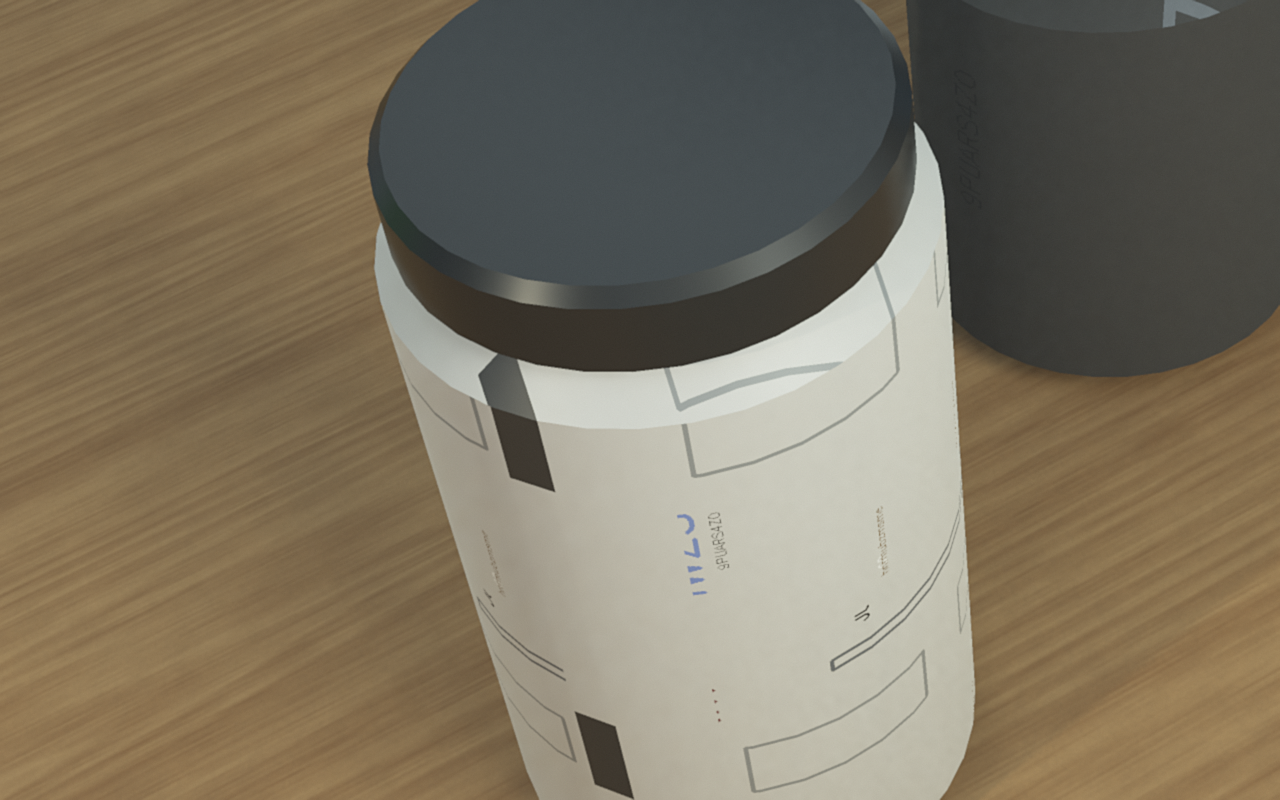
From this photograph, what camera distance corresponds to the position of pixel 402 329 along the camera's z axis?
0.309m

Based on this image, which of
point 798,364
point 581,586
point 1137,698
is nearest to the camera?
point 798,364

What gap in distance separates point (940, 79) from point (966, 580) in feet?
0.306

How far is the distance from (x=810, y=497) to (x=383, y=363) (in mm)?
184

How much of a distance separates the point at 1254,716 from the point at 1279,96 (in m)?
0.105

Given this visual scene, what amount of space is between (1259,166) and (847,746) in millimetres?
133

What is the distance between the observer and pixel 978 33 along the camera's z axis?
0.391 metres

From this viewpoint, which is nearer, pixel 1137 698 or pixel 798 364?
pixel 798 364

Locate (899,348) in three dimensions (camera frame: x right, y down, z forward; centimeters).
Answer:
(3.4, -0.7, 30.3)

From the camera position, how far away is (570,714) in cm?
34.8

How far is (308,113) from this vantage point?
1.750 ft

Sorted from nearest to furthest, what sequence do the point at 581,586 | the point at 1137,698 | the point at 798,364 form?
the point at 798,364 < the point at 581,586 < the point at 1137,698

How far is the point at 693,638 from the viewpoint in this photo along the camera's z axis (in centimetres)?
32.3

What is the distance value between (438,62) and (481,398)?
0.159 feet

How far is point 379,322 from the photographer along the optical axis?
0.483 m

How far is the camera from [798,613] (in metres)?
0.323

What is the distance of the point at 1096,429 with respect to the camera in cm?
43.6

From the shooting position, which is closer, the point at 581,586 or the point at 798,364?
the point at 798,364

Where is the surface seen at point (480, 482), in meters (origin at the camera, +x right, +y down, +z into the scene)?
(-0.021, 0.011, 0.315)

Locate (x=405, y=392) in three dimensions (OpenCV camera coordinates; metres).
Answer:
(-0.047, -0.002, 0.468)

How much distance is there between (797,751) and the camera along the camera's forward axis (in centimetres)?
34.5

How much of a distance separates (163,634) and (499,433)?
15.5 cm
